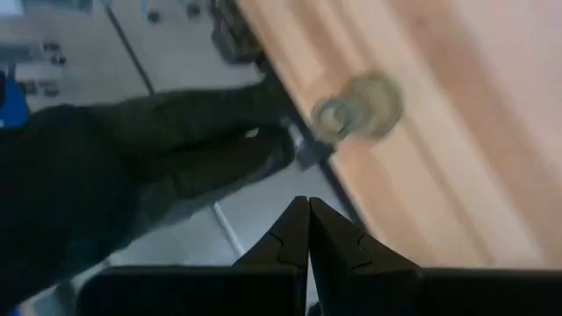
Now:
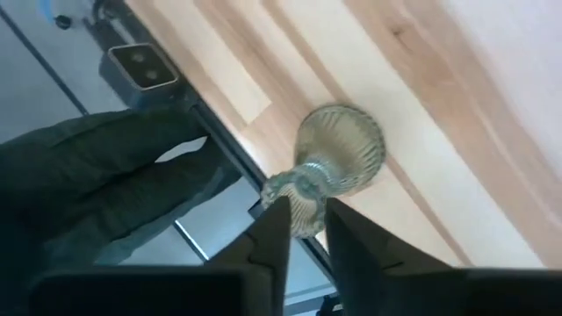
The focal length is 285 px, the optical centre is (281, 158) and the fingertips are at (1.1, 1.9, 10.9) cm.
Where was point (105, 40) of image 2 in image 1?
[219, 19]
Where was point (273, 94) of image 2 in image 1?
[327, 65]
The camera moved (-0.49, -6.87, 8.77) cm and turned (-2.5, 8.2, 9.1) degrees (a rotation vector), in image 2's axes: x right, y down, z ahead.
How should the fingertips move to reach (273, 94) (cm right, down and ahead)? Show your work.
Match in image 1: (327, 65)
Lens distortion: small
With the camera's turn undone = (327, 65) rotated by (2.5, -8.2, -9.1) degrees = (270, 49)
Parallax in y = 49 - 94 = -45 px
Pixels from centre = 49 - 158 = -109 px
Depth = (focal length · move down - pixels from centre · move ahead) / parallax = (285 · (-6.87) - (-109) · 8.77) / (-45) = (-1957.95 - (-955.93)) / (-45) = -1002.02 / (-45) = 22.3 cm
Right of the camera = (x - centre x) · depth / focal length = (273 - 281) · 22.3 / 285 = -0.6 cm
Down from the camera = (y - centre y) · depth / focal length = (94 - 158) · 22.3 / 285 = -5.0 cm
Offset = (right, down, depth) - fingertips = (-0.6, -5.0, 22.3) - (1.1, 1.9, 10.9) = (-1.7, -6.9, 11.4) cm
Between the fingers? no
